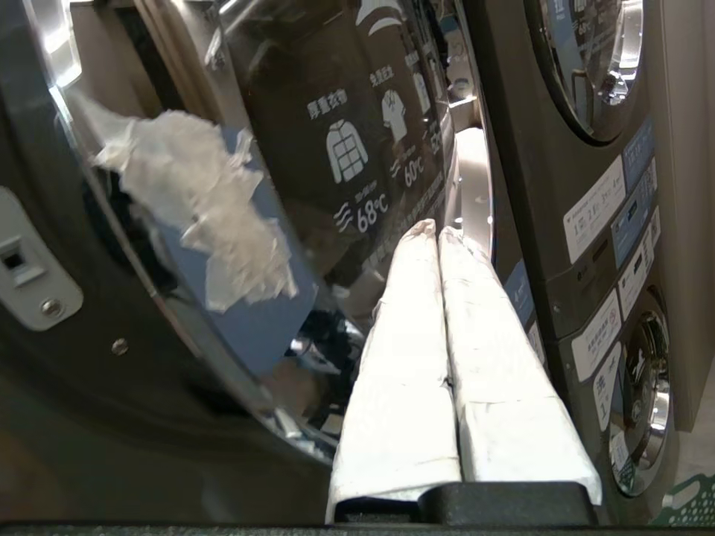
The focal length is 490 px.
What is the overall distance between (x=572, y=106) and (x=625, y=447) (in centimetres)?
85.2

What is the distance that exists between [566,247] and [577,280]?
0.279 ft

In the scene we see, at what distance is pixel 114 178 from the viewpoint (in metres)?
0.156

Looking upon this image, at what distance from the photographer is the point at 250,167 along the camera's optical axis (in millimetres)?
189

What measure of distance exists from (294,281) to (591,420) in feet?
3.149

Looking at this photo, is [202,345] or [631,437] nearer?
[202,345]

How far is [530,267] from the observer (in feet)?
2.680

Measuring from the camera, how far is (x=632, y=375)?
118.1 centimetres

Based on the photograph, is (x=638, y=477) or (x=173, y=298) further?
(x=638, y=477)

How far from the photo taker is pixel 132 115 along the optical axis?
0.534 ft

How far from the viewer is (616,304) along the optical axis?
102.1 cm

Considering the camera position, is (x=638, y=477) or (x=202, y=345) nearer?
(x=202, y=345)

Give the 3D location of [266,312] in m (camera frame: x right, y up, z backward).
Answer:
(-0.037, -0.018, -0.200)

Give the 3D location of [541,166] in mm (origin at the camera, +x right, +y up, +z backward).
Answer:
(270, 150, -705)

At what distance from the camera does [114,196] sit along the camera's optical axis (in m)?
0.158

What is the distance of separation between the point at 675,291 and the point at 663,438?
1.401 ft

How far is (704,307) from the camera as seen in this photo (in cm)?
167.7
